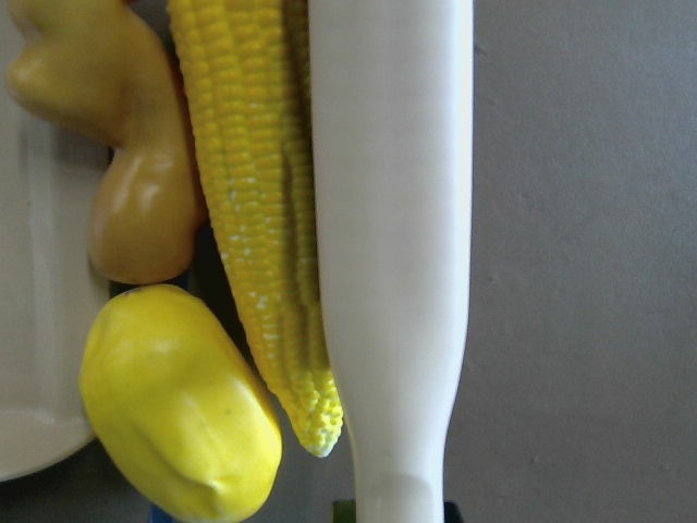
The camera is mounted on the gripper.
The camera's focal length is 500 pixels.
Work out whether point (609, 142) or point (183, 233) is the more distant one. point (609, 142)
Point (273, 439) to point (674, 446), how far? around 198 mm
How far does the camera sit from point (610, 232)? around 218 mm
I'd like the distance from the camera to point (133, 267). around 172 mm
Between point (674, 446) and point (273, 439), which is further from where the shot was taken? point (674, 446)
